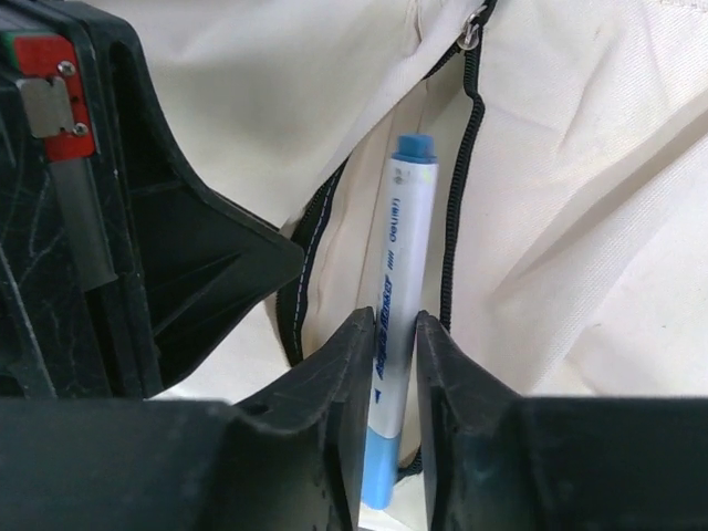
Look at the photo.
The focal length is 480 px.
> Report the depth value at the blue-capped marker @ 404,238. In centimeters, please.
13.3 cm.
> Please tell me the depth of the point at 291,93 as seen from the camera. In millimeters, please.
219 mm.
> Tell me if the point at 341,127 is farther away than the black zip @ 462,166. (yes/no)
Yes.
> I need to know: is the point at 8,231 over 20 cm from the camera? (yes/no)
No.
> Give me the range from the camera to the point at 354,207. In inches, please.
8.1 in.
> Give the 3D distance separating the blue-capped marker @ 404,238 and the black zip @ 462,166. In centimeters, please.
5.2 cm.
